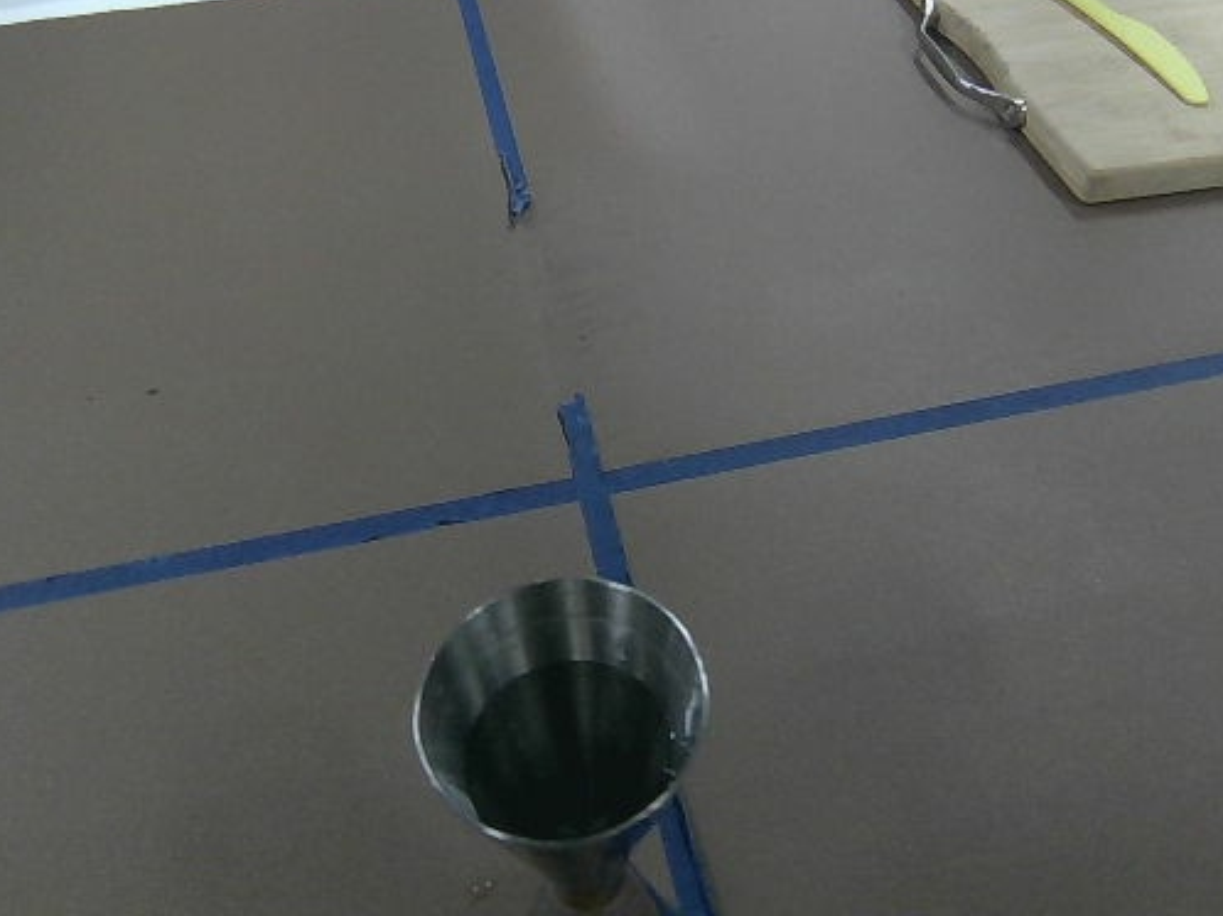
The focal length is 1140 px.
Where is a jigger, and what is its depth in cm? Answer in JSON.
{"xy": [566, 696], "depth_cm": 21.4}
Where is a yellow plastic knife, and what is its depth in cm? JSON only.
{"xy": [1143, 42], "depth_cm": 54.1}
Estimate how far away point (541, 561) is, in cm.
35.0
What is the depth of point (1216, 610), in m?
0.33
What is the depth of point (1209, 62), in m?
0.53
